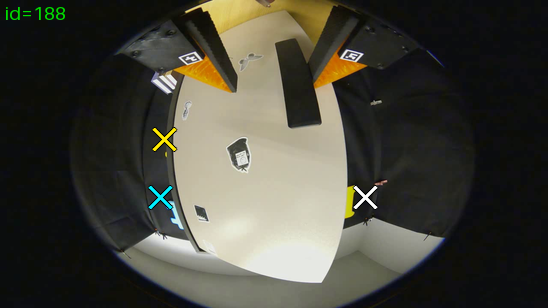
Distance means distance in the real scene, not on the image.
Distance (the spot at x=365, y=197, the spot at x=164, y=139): 145 centimetres.
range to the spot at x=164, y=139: 71 centimetres.
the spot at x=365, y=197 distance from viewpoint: 79 centimetres.
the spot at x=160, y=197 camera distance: 67 centimetres.
